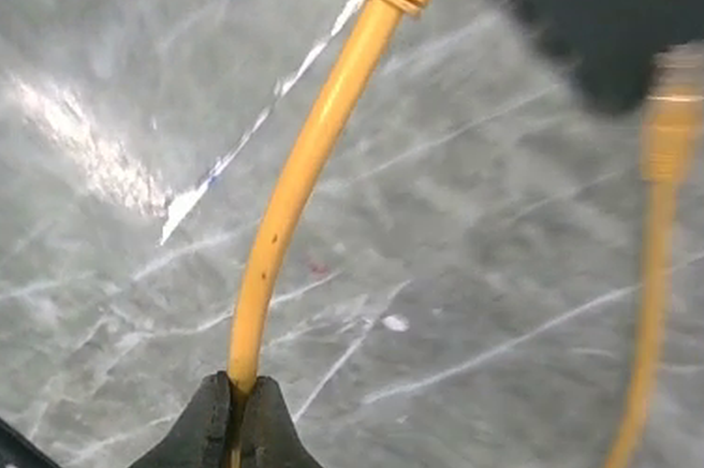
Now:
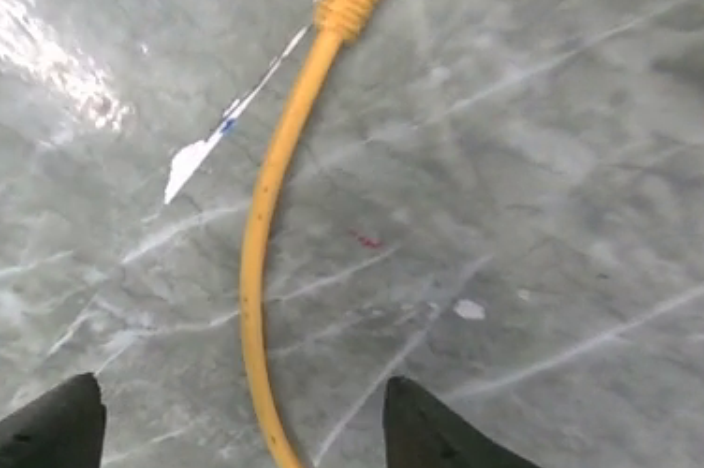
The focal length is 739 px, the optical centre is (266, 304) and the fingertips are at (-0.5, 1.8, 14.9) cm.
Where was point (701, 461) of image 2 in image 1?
[588, 455]
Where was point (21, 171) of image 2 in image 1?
[63, 209]
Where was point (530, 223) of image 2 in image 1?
[438, 256]
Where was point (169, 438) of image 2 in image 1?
[163, 422]
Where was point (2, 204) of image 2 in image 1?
[48, 234]
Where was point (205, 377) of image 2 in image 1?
[192, 372]
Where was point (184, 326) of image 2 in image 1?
[176, 330]
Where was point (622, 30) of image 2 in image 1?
[495, 116]
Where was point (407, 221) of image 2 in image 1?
[345, 253]
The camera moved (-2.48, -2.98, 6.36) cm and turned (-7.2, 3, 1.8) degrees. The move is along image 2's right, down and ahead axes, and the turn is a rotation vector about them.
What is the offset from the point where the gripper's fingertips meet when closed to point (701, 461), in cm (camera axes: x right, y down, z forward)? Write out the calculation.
Same point in image 1: (588, 455)
Lens distortion: small
Corrected for the turn = (588, 455) rotated by (7.2, -3, -1.8) degrees = (541, 349)
Shift in x = 541 - 701 = -160 px
Pixels from centre = 541 - 266 = 275 px
Depth = (focal length * move right - pixels from centre * move ahead) / shift = (739 * (-2.48) - 275 * 6.36) / (-160) = (-1832.72 - 1749) / (-160) = -3581.72 / (-160) = 22.4 cm
Right of the camera = (x - centre x) * depth / focal length = (701 - 266) * 22.4 / 739 = 13.2 cm
Down from the camera = (y - centre y) * depth / focal length = (461 - 304) * 22.4 / 739 = 4.8 cm
From the fingertips = (right, down, depth) - fingertips = (13.2, 4.8, 22.4) - (-0.5, 1.8, 14.9) = (13.7, 3.0, 7.5) cm
Would closing now pinch that exact spot? no
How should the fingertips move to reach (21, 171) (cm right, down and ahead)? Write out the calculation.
Same point in image 1: (63, 209)
Lens distortion: small
Corrected for the turn = (63, 209) rotated by (7.2, -3, -1.8) degrees = (11, 118)
Shift in y = 118 - 171 = -53 px
Pixels from centre = 118 - 304 = -186 px
Depth = (focal length * move down - pixels from centre * move ahead) / shift = (739 * (-2.98) - (-186) * 6.36) / (-53) = (-2202.22 - (-1182.96)) / (-53) = -1019.26 / (-53) = 19.2 cm
Right of the camera = (x - centre x) * depth / focal length = (21 - 266) * 19.2 / 739 = -6.4 cm
Down from the camera = (y - centre y) * depth / focal length = (171 - 304) * 19.2 / 739 = -3.5 cm
From the fingertips = (right, down, depth) - fingertips = (-6.4, -3.5, 19.2) - (-0.5, 1.8, 14.9) = (-5.9, -5.3, 4.3) cm
Would closing now pinch that exact spot? no
